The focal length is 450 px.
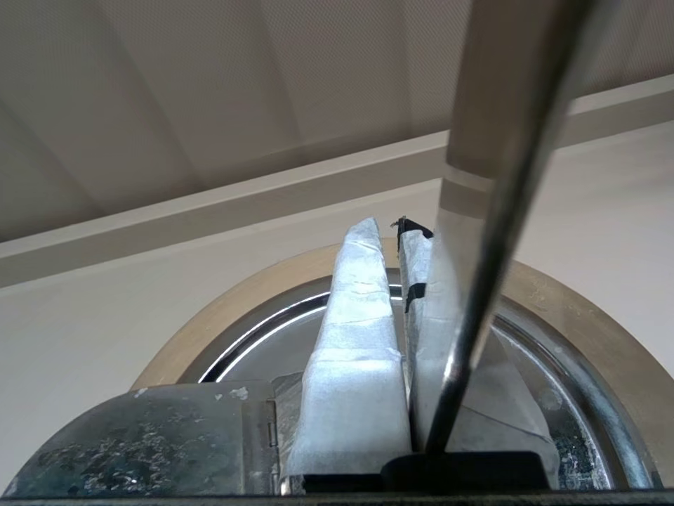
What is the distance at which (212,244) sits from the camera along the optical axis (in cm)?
31.2

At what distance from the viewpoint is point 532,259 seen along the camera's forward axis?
0.269 meters

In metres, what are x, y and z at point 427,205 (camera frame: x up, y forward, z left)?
(0.033, 0.309, -0.062)

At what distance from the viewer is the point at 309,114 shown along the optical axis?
301 millimetres

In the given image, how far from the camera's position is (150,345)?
276mm

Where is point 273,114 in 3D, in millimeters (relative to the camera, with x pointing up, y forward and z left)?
(89, 294, 40)

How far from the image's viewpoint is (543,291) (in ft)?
0.785

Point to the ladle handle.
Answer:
(498, 176)

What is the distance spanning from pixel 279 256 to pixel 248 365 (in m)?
0.076

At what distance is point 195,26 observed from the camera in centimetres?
24.4

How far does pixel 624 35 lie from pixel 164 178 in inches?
12.83

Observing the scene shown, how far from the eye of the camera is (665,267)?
9.95 inches

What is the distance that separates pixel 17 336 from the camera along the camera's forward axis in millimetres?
297

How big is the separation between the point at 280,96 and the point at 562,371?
223 mm

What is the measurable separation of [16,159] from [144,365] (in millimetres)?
145
